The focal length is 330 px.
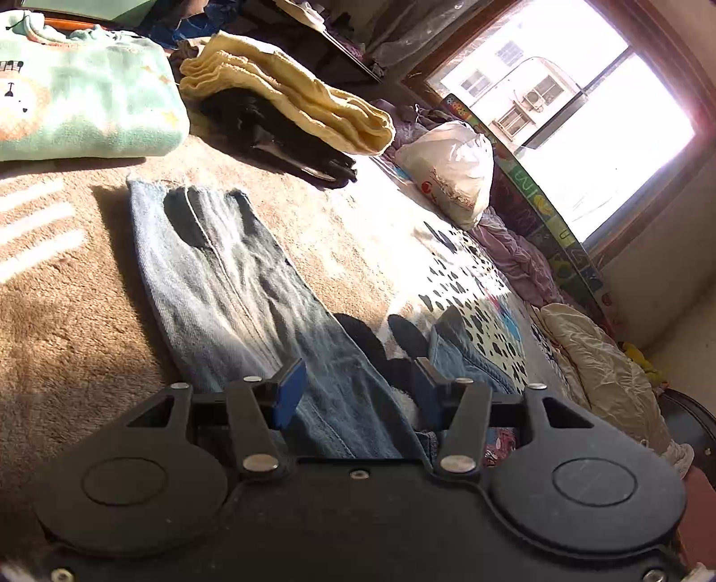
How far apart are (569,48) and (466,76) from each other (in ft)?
2.268

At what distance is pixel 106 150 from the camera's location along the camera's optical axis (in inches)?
6.09

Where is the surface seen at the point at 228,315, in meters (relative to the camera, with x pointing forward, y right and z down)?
(0.180, -0.074, 0.015)

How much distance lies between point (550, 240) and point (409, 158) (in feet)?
3.255

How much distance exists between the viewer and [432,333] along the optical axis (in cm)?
36.0

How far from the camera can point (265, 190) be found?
31.4 cm

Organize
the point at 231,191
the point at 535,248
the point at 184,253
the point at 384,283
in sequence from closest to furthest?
the point at 184,253 < the point at 231,191 < the point at 384,283 < the point at 535,248

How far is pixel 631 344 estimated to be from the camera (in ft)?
4.880

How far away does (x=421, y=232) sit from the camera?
665mm

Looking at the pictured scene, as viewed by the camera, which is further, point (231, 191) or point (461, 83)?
point (461, 83)

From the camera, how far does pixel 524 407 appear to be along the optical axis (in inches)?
3.00

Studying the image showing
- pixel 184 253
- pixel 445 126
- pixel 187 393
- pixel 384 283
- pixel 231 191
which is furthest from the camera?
pixel 445 126

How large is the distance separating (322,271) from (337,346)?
9.0cm

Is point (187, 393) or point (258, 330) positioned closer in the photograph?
point (187, 393)

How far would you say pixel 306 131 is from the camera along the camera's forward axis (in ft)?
1.186

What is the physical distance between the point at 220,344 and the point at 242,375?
0.064 ft

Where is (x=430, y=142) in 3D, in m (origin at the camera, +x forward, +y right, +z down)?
(1.111, 0.259, -0.530)

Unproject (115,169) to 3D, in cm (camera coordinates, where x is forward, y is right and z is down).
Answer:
(17.7, -17.2, -8.4)

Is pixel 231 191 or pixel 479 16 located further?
pixel 479 16

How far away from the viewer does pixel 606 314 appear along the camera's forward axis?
154.3cm

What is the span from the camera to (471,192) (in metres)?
1.032

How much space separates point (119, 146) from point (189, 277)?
10.4cm

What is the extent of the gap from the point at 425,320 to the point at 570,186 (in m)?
1.703
